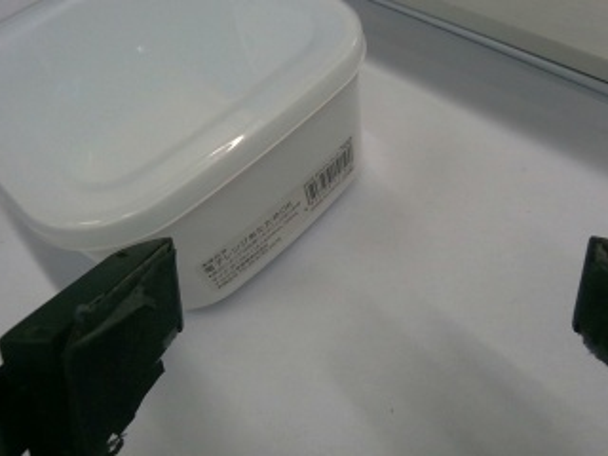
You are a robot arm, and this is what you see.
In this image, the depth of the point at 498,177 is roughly 16.4 centimetres.
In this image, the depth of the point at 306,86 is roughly 11.6 centimetres.
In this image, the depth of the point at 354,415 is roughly 12.6 centimetres.
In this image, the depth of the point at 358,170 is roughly 17.0 centimetres.
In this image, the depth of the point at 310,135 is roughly 13.2 centimetres.
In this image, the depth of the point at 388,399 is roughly 12.6 centimetres.
